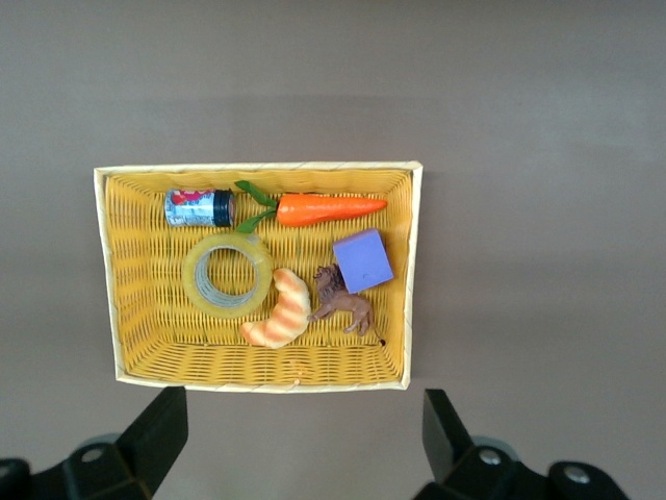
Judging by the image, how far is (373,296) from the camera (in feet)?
1.81

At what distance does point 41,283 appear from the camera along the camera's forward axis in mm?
565

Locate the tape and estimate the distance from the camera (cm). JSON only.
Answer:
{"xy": [190, 272], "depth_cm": 50.7}

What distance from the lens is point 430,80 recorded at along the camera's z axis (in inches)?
20.43

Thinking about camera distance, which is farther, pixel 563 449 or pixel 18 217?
pixel 563 449

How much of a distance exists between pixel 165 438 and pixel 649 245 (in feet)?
2.13

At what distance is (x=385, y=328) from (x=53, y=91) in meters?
0.54

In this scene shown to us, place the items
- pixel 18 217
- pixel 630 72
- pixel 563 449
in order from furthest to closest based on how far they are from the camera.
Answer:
pixel 563 449 → pixel 18 217 → pixel 630 72

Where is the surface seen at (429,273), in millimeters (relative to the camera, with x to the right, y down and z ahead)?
(130, 30, 559)

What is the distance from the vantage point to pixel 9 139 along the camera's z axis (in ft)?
1.75

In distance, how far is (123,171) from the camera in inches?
18.65

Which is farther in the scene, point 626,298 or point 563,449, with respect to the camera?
point 563,449

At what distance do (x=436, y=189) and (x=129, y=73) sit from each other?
0.43 metres

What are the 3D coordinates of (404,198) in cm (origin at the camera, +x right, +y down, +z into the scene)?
(8.5, -6.6, 50.2)

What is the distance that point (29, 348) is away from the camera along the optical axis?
58.1 centimetres

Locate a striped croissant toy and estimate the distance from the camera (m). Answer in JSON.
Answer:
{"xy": [279, 314], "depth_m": 0.535}

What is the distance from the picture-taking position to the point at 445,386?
1.919ft

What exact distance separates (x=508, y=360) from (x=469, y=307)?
0.10 m

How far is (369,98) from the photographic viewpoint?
1.715 ft
